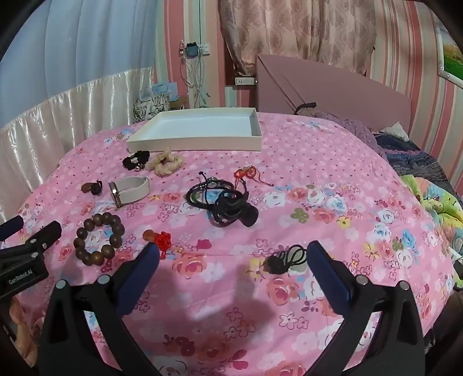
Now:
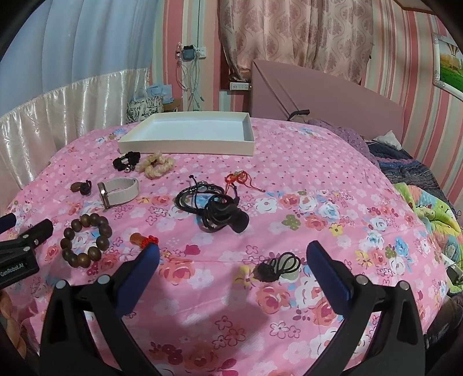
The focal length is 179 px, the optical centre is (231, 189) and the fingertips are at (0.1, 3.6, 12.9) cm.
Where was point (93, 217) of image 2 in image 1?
[105, 216]
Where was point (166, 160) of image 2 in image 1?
[175, 158]
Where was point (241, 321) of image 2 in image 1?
[252, 312]
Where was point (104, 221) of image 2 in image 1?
[116, 219]
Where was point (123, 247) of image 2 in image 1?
[136, 244]
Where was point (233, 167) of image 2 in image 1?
[242, 162]
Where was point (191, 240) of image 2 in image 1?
[203, 235]
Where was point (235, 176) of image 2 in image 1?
[244, 171]
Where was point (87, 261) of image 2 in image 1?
[101, 259]
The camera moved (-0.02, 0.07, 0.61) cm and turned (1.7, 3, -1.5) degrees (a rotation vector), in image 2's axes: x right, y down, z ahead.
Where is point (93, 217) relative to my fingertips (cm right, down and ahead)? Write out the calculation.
Same point in image 1: (105, 216)
Lens distortion: too large to triangulate
Depth by eye ≈ 20.3 cm
Right of the camera ≈ -20.6 cm
Down from the camera ≈ 4.1 cm
From the fingertips = (right, down, depth) − fingertips = (-20.6, 4.1, 20.3) − (0.1, 3.6, 12.9) = (-20.7, 0.5, 7.4) cm
Between the fingers? no
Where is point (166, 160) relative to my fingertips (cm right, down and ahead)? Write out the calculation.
Same point in image 1: (175, 158)
Lens distortion: small
Without the rotation = (175, 158) rotated by (-1.7, -3, 1.5) degrees = (166, 161)
Parallax in y = 161 − 160 = 1 px, too small to triangulate
Depth by eye ≈ 34.0 cm
Right of the camera ≈ -13.2 cm
Down from the camera ≈ -5.9 cm
From the fingertips = (right, down, depth) − fingertips = (-13.2, -5.9, 34.0) − (0.1, 3.6, 12.9) = (-13.3, -9.5, 21.1) cm
Between the fingers? no
